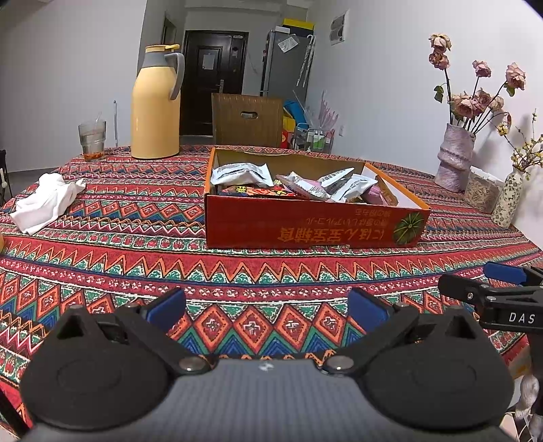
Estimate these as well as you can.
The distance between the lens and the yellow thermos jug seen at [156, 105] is 0.54 metres.
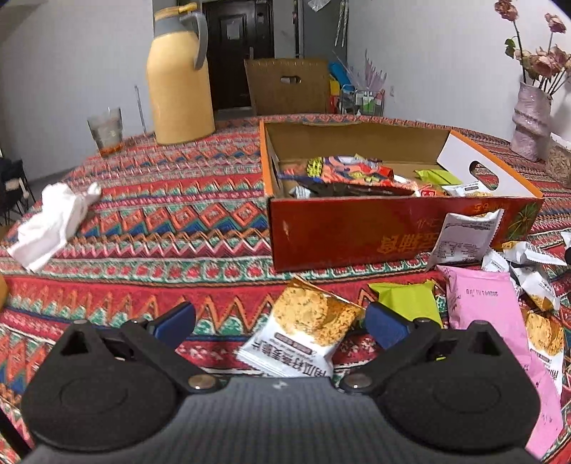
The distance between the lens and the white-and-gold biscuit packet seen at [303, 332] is 0.15 metres.
